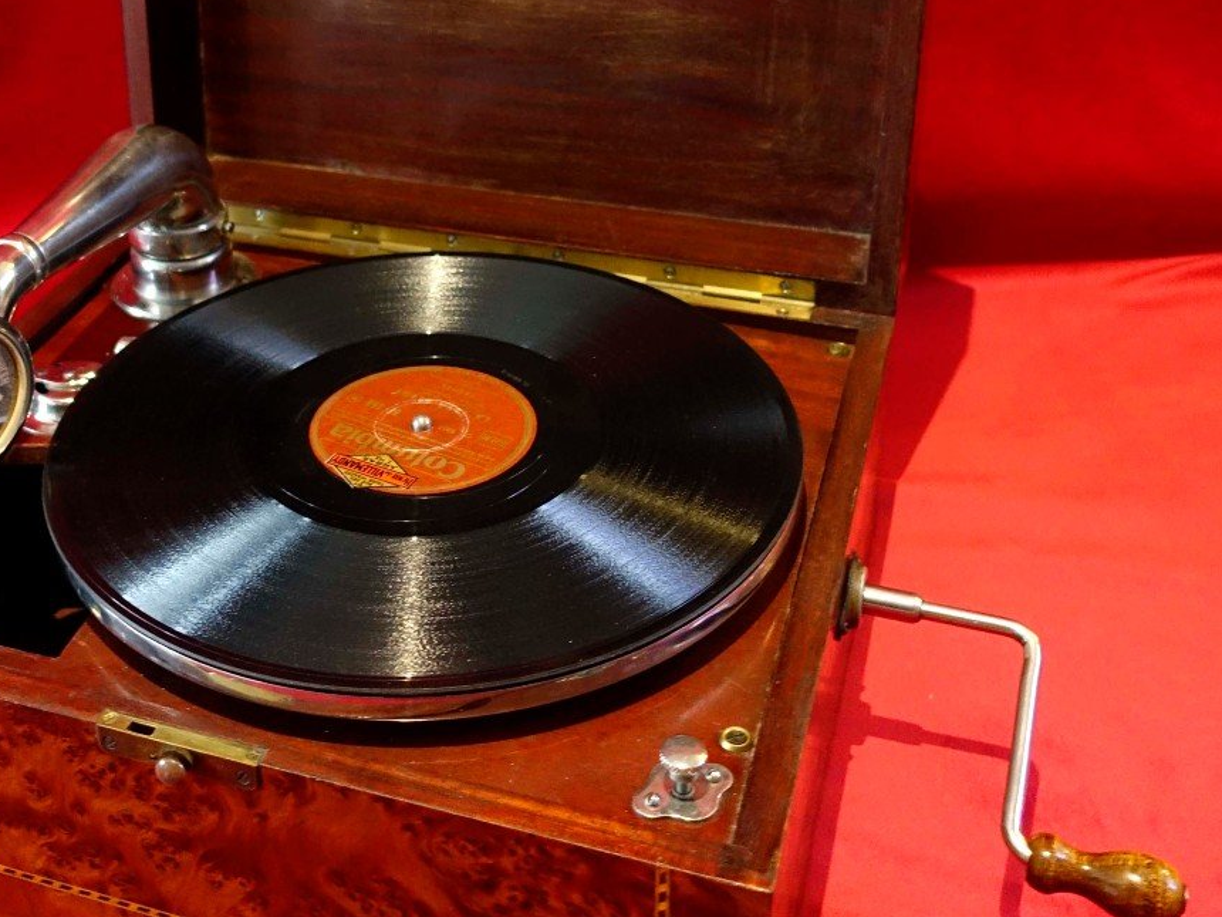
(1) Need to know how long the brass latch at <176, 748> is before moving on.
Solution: About 5.0 cm
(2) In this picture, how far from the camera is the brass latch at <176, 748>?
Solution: About 88.5 cm
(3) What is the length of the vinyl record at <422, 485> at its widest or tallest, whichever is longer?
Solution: About 24.6 cm
